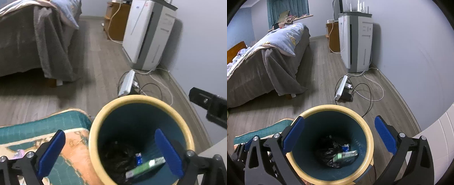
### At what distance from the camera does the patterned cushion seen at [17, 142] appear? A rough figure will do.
167mm

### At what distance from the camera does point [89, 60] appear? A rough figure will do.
884mm

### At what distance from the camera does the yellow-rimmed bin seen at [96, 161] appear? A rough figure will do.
167mm

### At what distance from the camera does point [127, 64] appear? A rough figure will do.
948mm

